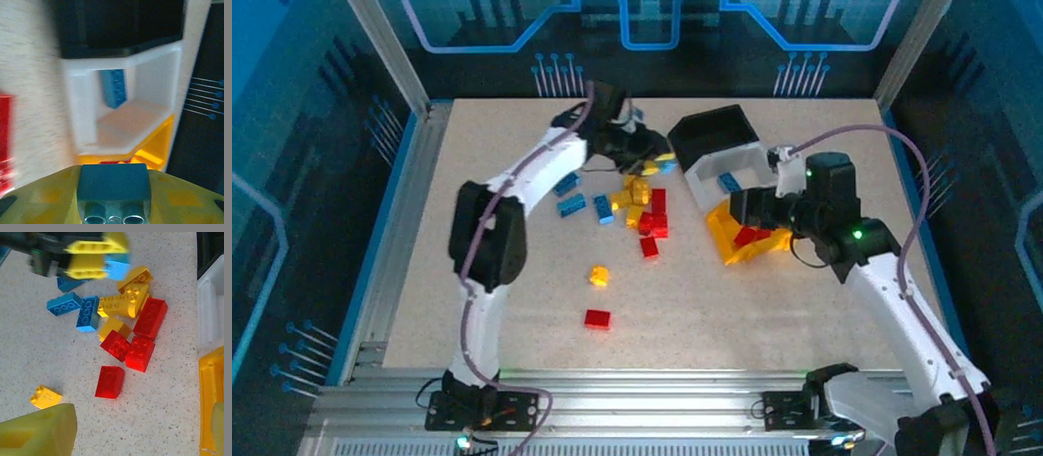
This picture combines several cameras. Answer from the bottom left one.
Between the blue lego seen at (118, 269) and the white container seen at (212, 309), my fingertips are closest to the blue lego.
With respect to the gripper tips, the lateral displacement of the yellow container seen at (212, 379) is three inches right.
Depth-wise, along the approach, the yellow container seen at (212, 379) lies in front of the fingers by six inches.
